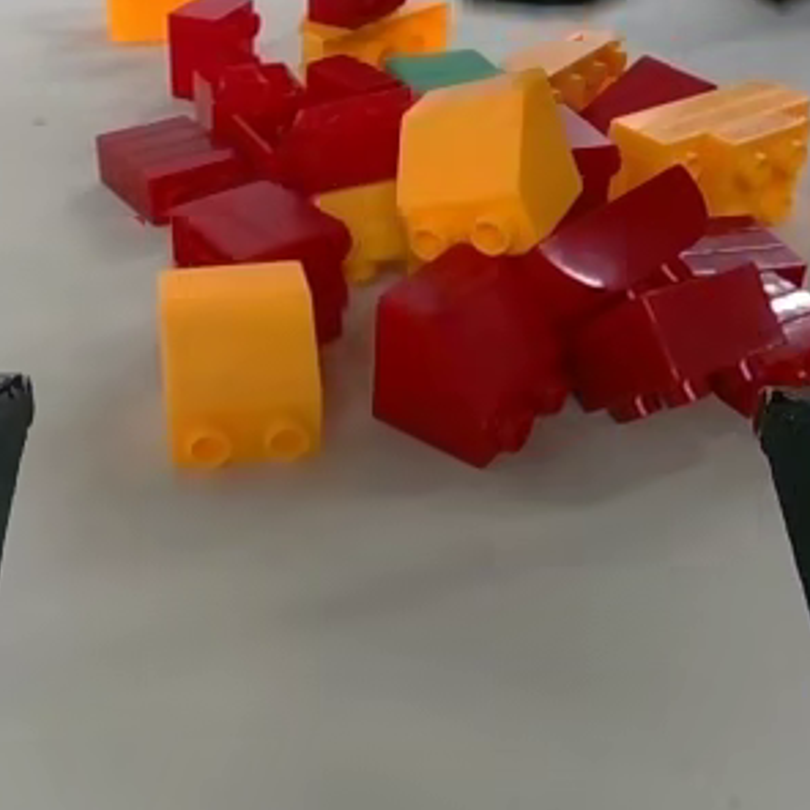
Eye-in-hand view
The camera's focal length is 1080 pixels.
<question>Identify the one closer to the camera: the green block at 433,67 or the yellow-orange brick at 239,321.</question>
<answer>the yellow-orange brick</answer>
